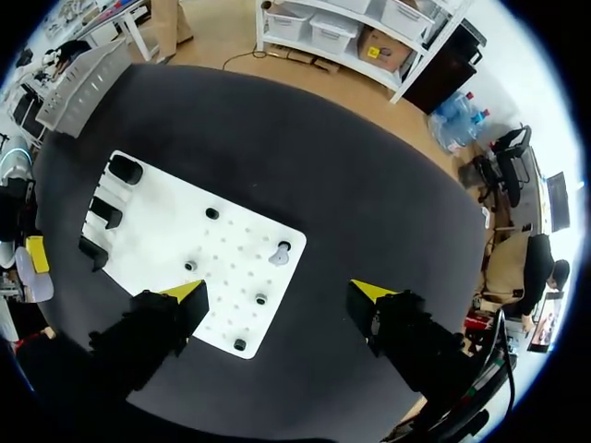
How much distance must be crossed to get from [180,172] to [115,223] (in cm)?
10.6

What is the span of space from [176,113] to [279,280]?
25.5 centimetres

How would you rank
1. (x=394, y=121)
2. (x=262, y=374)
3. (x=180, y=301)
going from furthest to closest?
1. (x=394, y=121)
2. (x=262, y=374)
3. (x=180, y=301)

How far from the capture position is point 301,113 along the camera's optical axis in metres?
0.227

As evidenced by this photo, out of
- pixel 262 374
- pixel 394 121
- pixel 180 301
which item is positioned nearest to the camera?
pixel 180 301

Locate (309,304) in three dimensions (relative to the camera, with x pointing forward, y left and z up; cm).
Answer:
(19.1, -2.7, -9.4)

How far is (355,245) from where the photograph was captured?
0.668 feet

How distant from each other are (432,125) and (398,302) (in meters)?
1.729

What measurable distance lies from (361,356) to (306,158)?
25.6 centimetres

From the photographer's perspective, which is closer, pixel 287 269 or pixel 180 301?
pixel 180 301

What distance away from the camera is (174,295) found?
0.249ft

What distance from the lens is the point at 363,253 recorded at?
0.665 feet

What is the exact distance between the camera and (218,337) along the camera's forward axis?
17.4cm

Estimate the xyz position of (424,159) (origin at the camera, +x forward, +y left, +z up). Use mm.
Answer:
(233, -214, 86)

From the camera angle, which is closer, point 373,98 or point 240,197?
point 240,197

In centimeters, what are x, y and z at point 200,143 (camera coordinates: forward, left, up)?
(21.2, 10.1, 8.7)

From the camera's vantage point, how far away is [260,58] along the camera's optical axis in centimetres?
112.7

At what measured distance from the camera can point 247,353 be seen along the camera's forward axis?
17.3 cm

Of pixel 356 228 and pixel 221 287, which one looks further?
pixel 356 228

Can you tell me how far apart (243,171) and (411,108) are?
5.389ft

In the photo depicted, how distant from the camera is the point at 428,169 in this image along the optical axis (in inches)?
9.07

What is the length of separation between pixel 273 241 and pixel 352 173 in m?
0.120

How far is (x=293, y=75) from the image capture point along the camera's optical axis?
3.651ft
